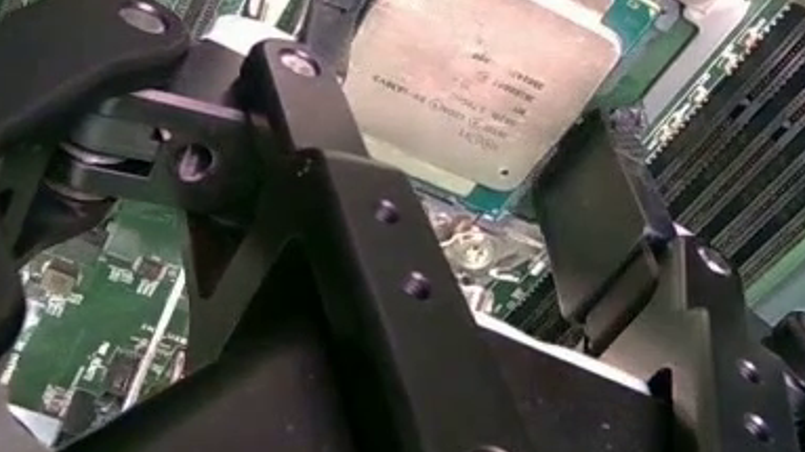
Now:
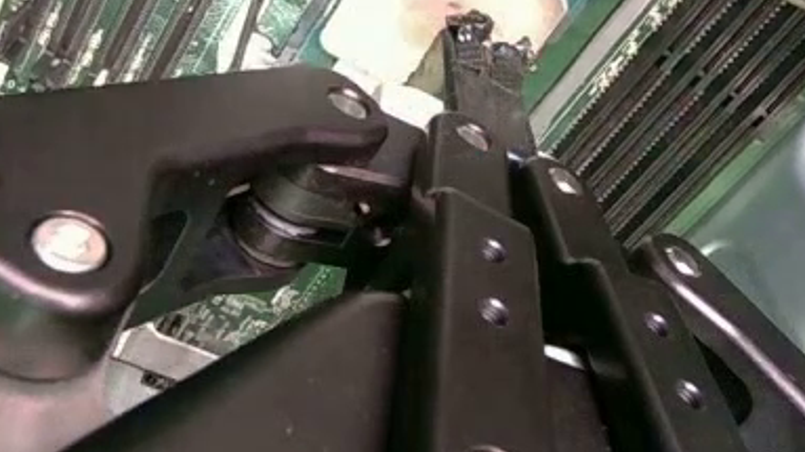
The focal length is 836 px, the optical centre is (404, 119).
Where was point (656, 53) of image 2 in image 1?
[733, 102]
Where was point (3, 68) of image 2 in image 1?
out of view
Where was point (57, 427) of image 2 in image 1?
on the gripper
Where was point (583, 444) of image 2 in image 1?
on the gripper
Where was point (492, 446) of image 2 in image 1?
on the gripper
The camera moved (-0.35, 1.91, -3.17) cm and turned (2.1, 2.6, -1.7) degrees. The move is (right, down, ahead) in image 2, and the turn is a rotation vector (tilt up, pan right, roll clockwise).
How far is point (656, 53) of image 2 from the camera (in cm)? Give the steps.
Match in image 1: (733, 102)
Lens distortion: small
Corrected for the turn = (733, 102) rotated by (-2.1, -2.6, 1.7) degrees = (690, 142)
Shift in y = 142 − 53 = 89 px
Pixels from centre = 142 − 119 = 23 px
Depth = (focal length × move down − pixels from centre × move ahead) ÷ shift = (836 × 1.91 − 23 × (-3.17)) ÷ 89 = (1596.76 − (-72.91)) ÷ 89 = 1669.67 ÷ 89 = 18.8 cm
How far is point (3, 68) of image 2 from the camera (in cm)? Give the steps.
Match in image 1: out of view, so can't triangulate
Depth by eye ≈ 17.3 cm
